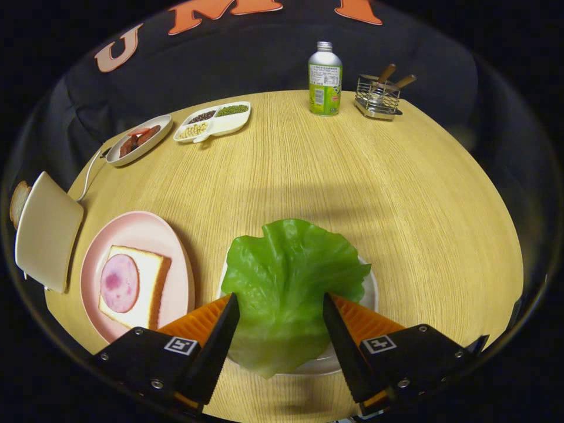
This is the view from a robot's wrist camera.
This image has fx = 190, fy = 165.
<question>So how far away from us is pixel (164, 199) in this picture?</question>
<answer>24.4 cm.</answer>
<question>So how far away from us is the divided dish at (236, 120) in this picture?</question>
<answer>32.7 cm.</answer>
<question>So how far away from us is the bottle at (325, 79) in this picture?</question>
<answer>25.0 cm.</answer>
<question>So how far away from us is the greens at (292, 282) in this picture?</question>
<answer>13.3 cm.</answer>
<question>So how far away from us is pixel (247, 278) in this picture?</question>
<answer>14.0 cm.</answer>
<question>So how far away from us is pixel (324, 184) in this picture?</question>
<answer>22.9 cm.</answer>
